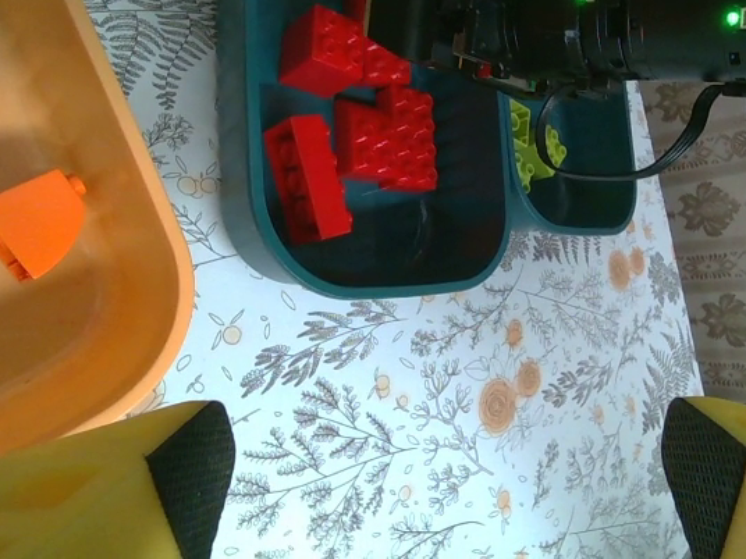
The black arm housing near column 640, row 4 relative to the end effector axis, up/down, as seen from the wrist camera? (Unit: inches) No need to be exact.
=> 2in up in the wrist view.
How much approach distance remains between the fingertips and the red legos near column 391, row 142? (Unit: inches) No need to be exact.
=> About 10in.
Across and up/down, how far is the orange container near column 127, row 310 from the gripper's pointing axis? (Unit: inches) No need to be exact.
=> It's 5in left and 2in down in the gripper's frame.
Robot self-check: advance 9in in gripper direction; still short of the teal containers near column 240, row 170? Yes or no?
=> No.
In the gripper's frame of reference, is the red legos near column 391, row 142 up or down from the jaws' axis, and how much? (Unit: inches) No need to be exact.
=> The up/down offset of the red legos near column 391, row 142 from the tool axis, in gripper coordinates, is 1in down.
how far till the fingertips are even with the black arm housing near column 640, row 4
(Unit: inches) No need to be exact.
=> 6in along the approach axis.
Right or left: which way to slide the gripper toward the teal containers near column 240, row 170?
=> Left, as far as I can tell.
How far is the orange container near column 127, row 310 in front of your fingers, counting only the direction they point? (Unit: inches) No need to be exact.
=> 4in or so.
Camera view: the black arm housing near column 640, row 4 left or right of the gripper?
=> The black arm housing near column 640, row 4? right.
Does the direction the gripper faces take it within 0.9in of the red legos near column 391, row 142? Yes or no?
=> No.
